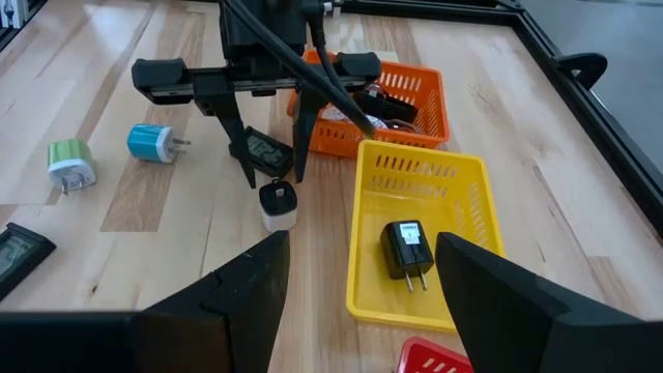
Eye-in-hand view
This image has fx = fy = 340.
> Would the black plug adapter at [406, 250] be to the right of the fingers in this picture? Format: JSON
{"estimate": true}
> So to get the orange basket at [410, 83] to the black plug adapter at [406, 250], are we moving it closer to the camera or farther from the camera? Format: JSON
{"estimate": "closer"}
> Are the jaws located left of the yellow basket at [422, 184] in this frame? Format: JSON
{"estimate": true}
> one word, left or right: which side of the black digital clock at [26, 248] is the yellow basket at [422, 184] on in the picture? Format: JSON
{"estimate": "right"}
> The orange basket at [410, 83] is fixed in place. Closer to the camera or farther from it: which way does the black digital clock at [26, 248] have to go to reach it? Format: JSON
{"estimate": "farther"}
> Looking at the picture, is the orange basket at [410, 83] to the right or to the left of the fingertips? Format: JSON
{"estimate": "right"}
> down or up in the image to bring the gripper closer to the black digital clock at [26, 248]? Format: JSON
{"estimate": "down"}
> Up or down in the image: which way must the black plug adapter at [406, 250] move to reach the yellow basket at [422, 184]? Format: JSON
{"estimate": "up"}
